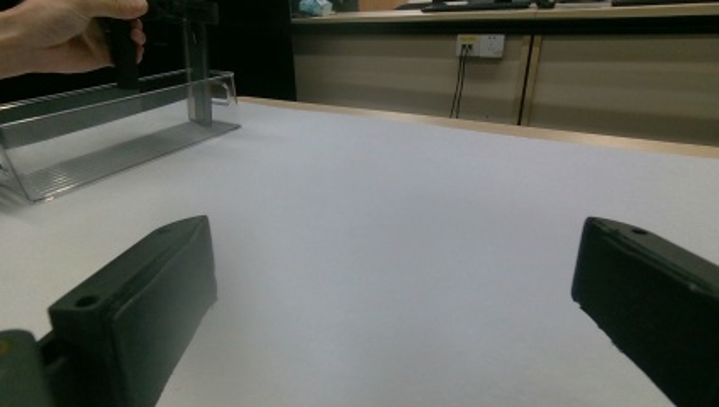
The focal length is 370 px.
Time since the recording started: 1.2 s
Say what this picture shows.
Two dark gripper fingers reach over a white tabletop while a hand holds something black by a clear plastic container at the upper left.
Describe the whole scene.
A mostly empty white table fills the view, with a pair of dark gripper fingers at the lower left and right. At the upper left, a person's hand holds a black object near a long clear container. Behind the table are beige panels and a raised desk surface with some dark items on it.
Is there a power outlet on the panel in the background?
Yes, there is an outlet with dark cords hanging from it.
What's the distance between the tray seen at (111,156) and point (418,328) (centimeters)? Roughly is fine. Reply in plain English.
37 cm or so.
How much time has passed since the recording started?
1.2 seconds have passed since the recording started.
